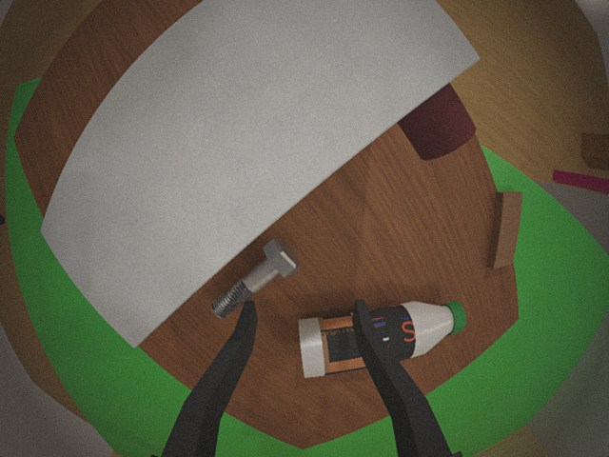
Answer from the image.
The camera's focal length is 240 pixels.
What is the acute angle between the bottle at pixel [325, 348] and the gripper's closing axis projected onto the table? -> about 4°
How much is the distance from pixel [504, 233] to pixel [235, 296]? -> about 24.9 cm
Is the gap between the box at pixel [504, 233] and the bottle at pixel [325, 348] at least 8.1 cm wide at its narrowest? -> no
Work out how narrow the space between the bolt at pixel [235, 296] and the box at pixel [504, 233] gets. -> about 19.0 cm
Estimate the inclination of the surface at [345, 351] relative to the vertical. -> about 61°
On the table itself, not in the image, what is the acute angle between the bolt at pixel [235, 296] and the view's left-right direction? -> about 40°
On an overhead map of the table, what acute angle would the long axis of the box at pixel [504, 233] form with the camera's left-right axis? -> about 85°
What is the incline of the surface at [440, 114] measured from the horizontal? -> about 23°
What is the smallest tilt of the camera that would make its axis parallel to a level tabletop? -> about 74°
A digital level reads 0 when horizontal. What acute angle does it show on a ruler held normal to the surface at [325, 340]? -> about 36°
